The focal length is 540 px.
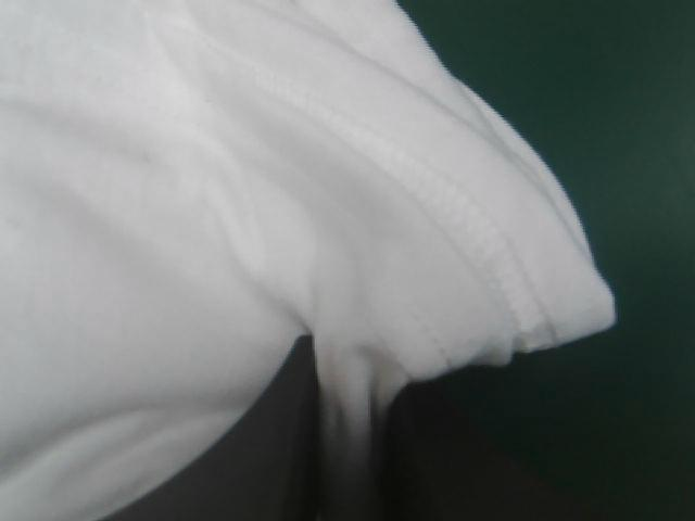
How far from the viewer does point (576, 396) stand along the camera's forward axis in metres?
0.104

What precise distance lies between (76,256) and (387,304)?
71 mm

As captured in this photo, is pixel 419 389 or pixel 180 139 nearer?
pixel 419 389

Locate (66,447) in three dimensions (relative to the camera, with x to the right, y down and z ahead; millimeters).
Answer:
(-61, 46, 118)

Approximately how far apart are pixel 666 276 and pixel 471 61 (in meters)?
0.058

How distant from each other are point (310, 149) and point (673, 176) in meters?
0.070

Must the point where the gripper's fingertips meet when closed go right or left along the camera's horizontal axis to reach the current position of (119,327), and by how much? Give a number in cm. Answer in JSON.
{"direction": "left", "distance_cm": 5.1}

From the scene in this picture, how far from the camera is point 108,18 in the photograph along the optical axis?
131mm

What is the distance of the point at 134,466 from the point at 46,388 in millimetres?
25

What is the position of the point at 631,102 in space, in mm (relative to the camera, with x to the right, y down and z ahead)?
(54, -25, 103)

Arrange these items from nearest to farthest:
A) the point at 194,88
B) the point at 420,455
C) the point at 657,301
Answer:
the point at 420,455
the point at 657,301
the point at 194,88

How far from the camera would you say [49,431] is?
0.386 feet

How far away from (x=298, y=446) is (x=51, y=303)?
73 mm

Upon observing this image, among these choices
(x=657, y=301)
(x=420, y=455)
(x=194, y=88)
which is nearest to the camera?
(x=420, y=455)

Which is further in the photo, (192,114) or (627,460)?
(192,114)

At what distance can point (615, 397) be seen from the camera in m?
0.101

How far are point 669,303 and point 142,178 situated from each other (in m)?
0.113

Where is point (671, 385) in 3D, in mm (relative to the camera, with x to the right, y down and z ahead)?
(58, 27, 97)

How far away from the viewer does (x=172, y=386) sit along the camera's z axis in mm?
117

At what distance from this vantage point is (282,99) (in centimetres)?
11.6

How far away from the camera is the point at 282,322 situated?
4.58 inches

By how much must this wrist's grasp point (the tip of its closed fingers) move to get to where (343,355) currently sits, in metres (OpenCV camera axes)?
(-0.002, -0.009, -0.019)

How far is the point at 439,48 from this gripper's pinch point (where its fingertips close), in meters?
0.078

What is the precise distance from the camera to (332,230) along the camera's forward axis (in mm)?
112

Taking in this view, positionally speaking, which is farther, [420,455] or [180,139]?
[180,139]

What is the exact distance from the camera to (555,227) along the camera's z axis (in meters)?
0.105
